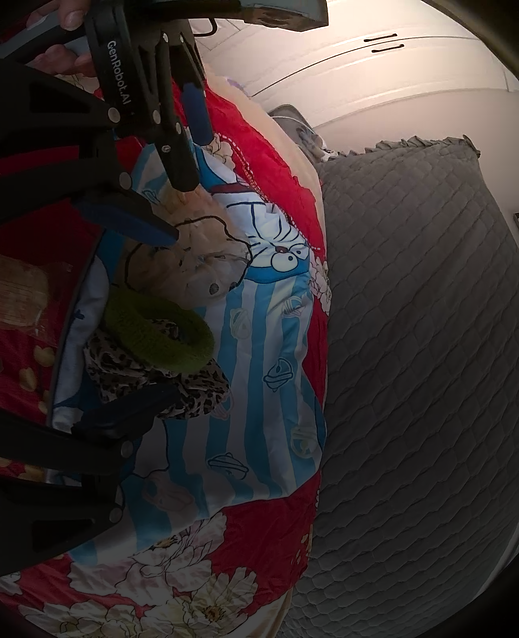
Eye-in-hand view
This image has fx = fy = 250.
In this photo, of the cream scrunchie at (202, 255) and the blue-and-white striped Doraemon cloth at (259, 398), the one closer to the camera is the cream scrunchie.
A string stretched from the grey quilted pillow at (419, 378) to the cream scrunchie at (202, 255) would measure 432 mm.
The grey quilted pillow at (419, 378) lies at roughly 356 mm from the camera.
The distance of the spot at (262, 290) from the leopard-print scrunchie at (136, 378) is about 197 mm.
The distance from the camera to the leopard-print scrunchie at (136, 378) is 130 mm.
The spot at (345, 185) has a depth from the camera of 565 mm.
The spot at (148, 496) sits 106 mm from the camera.
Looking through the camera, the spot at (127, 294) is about 141 mm away.
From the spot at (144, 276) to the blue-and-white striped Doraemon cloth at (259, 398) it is 164 mm.
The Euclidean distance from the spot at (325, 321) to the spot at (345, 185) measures 426 mm.
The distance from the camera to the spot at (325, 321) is 426 mm.
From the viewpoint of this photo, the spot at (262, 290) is 293 mm away.
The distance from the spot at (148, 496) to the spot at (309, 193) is 572 mm.
